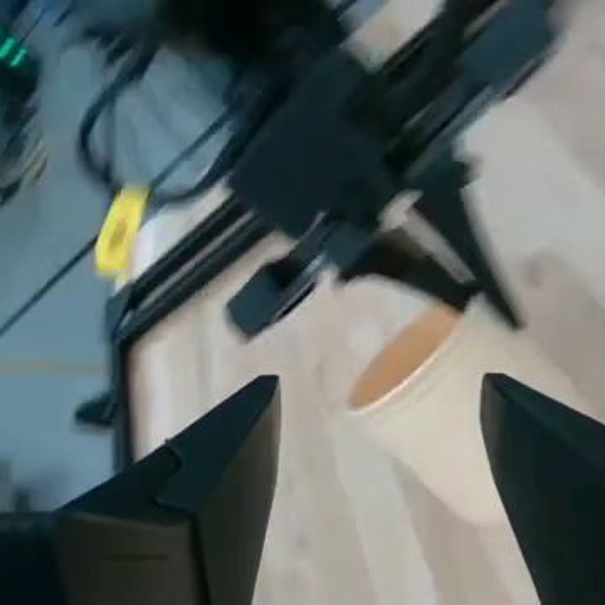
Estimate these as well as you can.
[request] how far to strafe and how far to raise or lower to aim at the mug at (414,404)
Measure in inches. Digits only. Use signs: + is left and up.
[reply] -0.8, -2.0
[request] How far to go forward till I'm level with the mug at (414,404) in inches? Digits only.
[reply] 3.5
